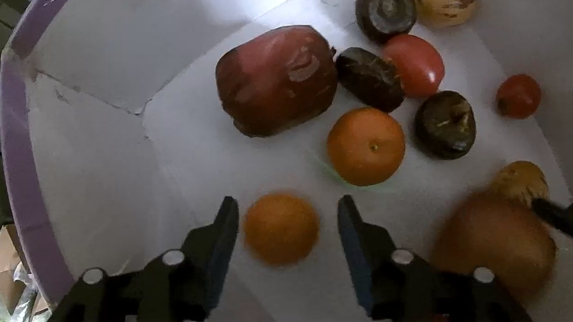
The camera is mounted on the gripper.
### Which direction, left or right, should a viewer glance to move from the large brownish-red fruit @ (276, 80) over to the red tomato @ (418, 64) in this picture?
right

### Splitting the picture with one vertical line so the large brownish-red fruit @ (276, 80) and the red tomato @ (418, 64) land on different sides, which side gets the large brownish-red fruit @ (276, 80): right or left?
left

